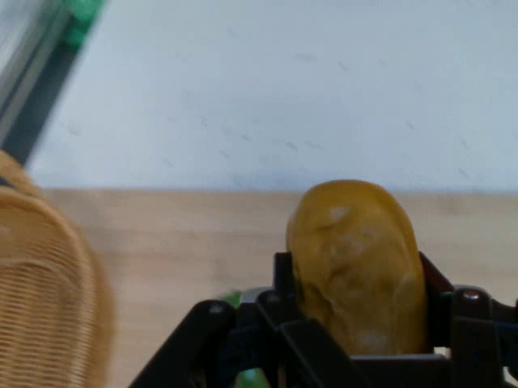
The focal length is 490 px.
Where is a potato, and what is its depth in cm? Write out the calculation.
Position in the image: (356, 270)
Endpoints: (299, 285), (419, 256)
Size in the image = sqrt((419 - 299)^2 + (285 - 256)^2) = 123 px
True size ≈ 4.0 cm
Distance from the camera = focal length * true size / size in the image = 490 * 4.0 / 123 = 15.9 cm
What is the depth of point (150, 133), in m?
0.557
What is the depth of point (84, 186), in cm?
54.2
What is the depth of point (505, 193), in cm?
43.3
